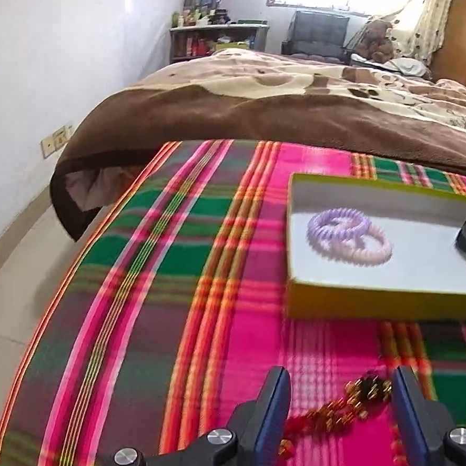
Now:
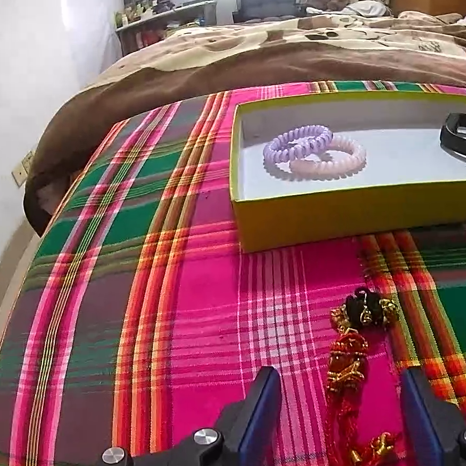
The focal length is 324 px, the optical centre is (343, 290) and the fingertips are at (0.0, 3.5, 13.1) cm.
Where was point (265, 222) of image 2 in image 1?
[310, 300]
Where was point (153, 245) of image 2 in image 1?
[206, 288]
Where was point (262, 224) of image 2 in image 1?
[307, 300]
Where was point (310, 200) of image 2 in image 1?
[348, 292]
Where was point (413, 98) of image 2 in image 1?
[439, 196]
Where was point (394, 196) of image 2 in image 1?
[414, 299]
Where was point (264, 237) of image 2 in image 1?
[306, 309]
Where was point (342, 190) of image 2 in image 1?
[373, 289]
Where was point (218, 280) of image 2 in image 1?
[263, 335]
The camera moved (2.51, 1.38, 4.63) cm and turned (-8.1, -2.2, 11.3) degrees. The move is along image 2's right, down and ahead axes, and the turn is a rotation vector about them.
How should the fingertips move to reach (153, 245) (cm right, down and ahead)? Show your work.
Match in image 1: (206, 288)
Lens distortion: too large to triangulate
Depth ~ 16.9 cm
Right of the camera ~ -11.4 cm
Down from the camera ~ -2.7 cm
Offset = (right, down, depth) - fingertips = (-11.4, -2.7, 16.9) - (0.0, 3.5, 13.1) = (-11.4, -6.2, 3.8) cm
Is that point where the fingertips would close? no
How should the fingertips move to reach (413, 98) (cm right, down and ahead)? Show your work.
Match in image 1: (439, 196)
Lens distortion: too large to triangulate
Depth ~ 25.8 cm
Right of the camera ~ 6.5 cm
Down from the camera ~ -17.9 cm
Offset = (right, down, depth) - fingertips = (6.5, -17.9, 25.8) - (0.0, 3.5, 13.1) = (6.5, -21.4, 12.7) cm
Is that point where the fingertips would close? no
